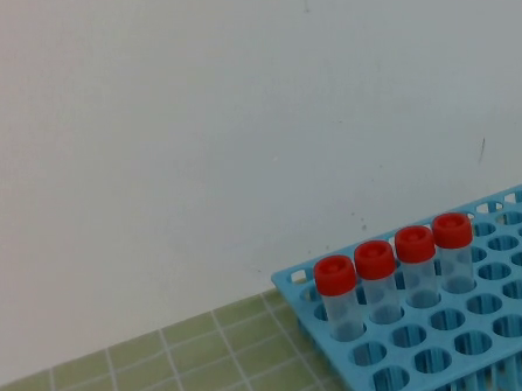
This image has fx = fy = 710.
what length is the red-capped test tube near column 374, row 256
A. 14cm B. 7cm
B. 7cm
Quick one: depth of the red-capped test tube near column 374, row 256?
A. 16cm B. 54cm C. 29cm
B. 54cm
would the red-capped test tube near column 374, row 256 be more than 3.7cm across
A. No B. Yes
A. No
